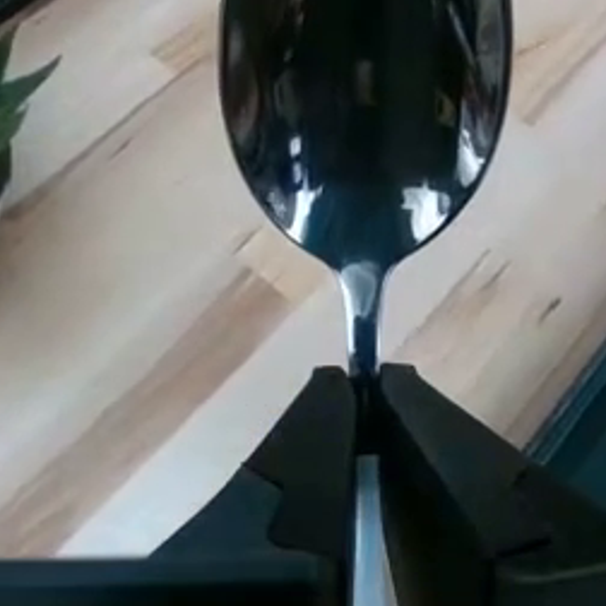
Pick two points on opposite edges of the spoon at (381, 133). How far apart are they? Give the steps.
True span ≈ 3.4 cm
Opposite edges: (221, 107), (491, 152)
Span in pixels = √((491 - 221)² + (152 - 107)²) = 274 px
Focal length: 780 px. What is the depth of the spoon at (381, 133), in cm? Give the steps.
Depth = focal length × true span / span in pixels = 780 × 3.4 / 274 = 9.7 cm
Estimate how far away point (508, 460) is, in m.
0.076
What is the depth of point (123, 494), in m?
0.299
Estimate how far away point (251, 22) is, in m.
0.091
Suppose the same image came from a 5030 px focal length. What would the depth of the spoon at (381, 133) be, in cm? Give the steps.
Depth = focal length × true span / span in pixels = 5030 × 3.4 / 274 = 62.4 cm
